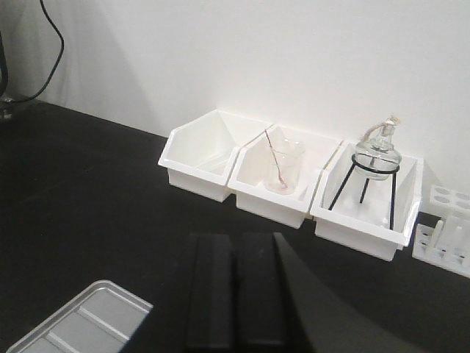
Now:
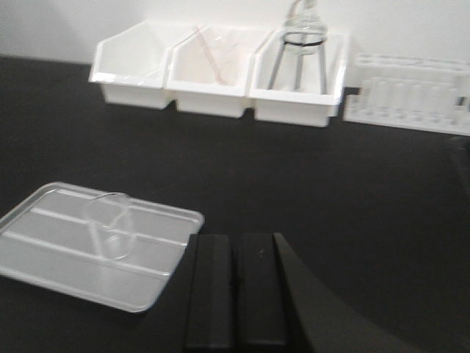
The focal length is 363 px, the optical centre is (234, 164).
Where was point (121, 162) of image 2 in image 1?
[172, 264]
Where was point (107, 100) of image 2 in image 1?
[170, 182]
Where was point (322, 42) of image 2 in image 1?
[393, 171]
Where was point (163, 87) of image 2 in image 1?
[226, 185]
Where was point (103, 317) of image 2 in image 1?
out of view
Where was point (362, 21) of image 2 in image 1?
[440, 151]
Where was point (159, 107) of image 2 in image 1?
[218, 199]
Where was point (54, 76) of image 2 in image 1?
[125, 146]
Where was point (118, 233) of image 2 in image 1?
out of view
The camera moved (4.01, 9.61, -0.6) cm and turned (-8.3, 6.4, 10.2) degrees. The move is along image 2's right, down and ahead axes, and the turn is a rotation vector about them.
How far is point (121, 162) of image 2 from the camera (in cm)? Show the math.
Match in image 1: (172, 264)
Lens distortion: small
With the camera's turn undone = (172, 264) rotated by (8.3, -6.4, -10.2) degrees = (146, 224)
Disparity in y = 224 − 162 = 62 px
Pixels from centre = 224 − 164 = 60 px
Depth = (focal length × move down − pixels from centre × move ahead) / disparity = (363 × 9.61 − 60 × (-0.6)) / 62 = (3488.43 − (-36)) / 62 = 3524.43 / 62 = 56.8 cm
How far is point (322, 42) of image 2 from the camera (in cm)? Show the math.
Match in image 1: (393, 171)
Lens distortion: small
With the camera's turn undone = (393, 171) rotated by (8.3, -6.4, -10.2) degrees = (343, 95)
Disparity in y = 95 − 42 = 53 px
Pixels from centre = 95 − 164 = -69 px
Depth = (focal length × move down − pixels from centre × move ahead) / disparity = (363 × 9.61 − (-69) × (-0.6)) / 53 = (3488.43 − 41.4) / 53 = 3447.03 / 53 = 65.0 cm
